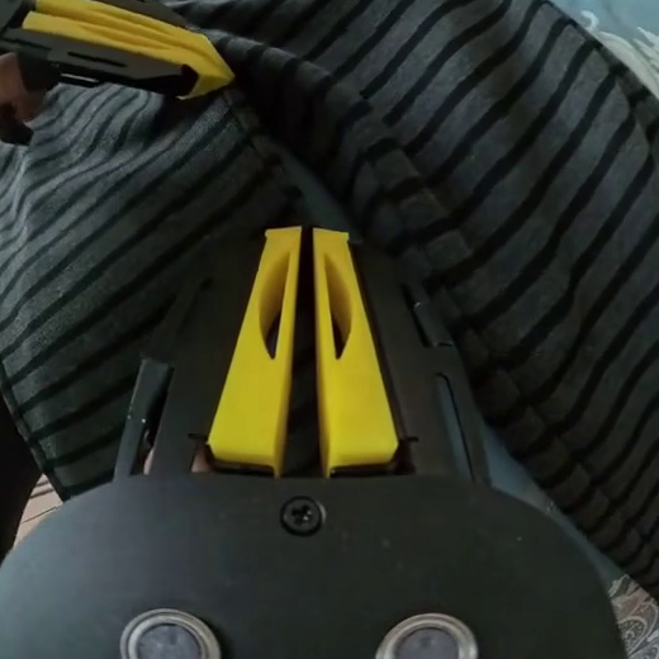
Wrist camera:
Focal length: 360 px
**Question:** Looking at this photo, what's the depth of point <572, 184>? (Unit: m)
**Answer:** 0.147 m, roughly.

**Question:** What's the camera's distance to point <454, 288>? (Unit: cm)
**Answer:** Approximately 14.6 cm.

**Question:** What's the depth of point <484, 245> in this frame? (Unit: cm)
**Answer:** Estimated at 15.6 cm.

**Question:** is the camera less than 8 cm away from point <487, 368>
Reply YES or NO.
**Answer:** NO

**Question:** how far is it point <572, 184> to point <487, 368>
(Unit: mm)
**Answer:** Estimated: 103 mm.

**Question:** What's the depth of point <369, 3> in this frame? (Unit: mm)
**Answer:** The camera is 155 mm from point <369, 3>.

